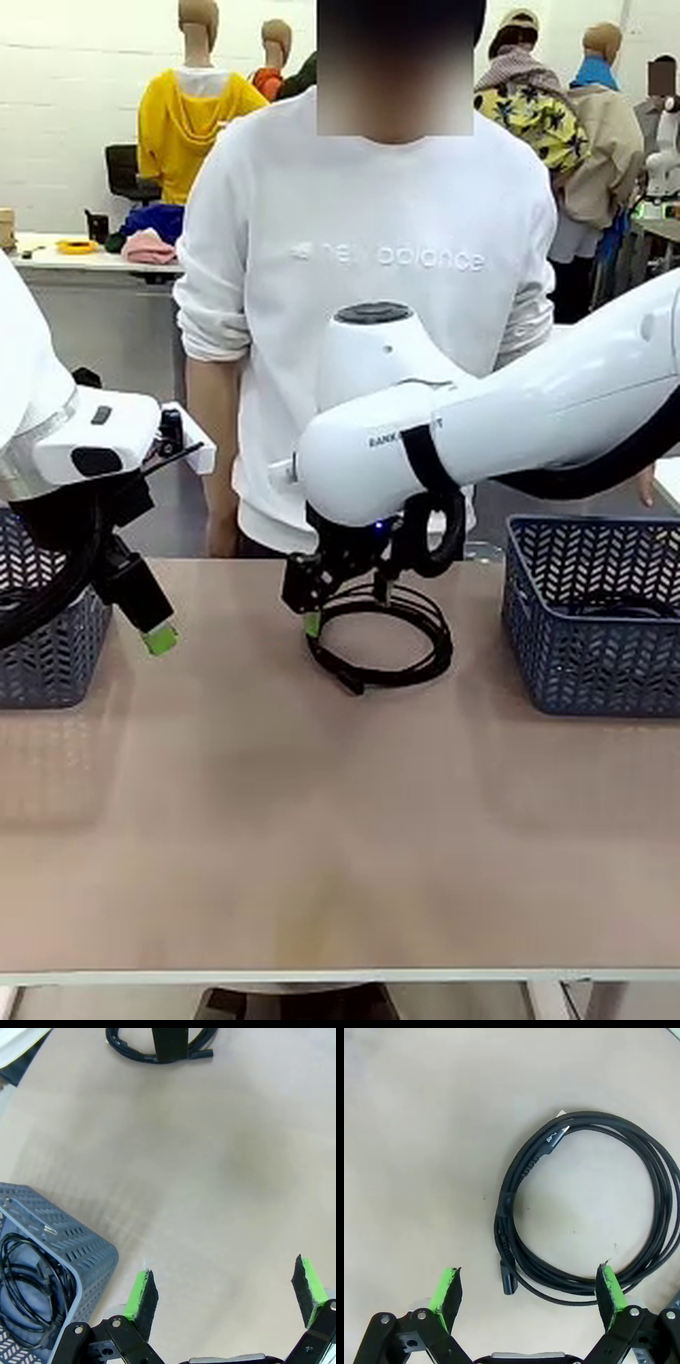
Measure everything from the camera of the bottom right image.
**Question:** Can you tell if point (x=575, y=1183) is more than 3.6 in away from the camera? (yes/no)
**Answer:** Yes

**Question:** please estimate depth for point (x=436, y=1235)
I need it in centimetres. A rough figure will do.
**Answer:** 21

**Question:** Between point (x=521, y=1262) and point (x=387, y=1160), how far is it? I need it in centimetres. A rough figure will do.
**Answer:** 14

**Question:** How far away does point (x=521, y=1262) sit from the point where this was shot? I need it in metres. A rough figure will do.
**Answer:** 0.21

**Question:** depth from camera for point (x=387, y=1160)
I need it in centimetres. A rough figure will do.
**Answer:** 20

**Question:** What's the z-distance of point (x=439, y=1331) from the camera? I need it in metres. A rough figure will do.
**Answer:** 0.08

